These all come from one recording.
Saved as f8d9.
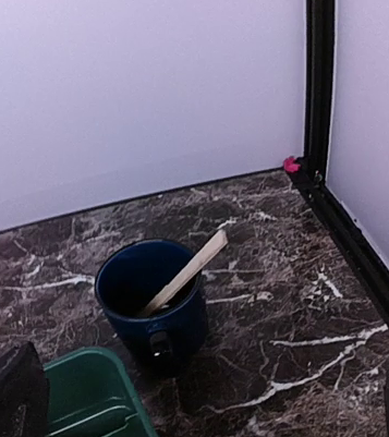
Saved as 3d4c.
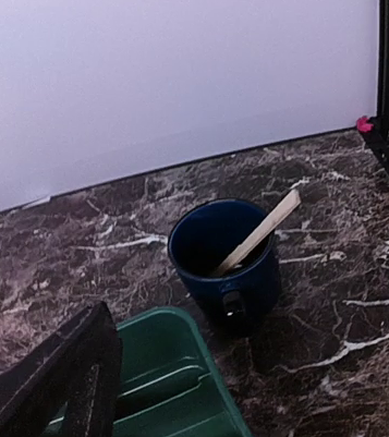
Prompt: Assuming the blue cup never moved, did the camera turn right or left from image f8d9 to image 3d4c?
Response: left

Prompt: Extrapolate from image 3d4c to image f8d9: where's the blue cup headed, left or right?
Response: left

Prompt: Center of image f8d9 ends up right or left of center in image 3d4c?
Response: right

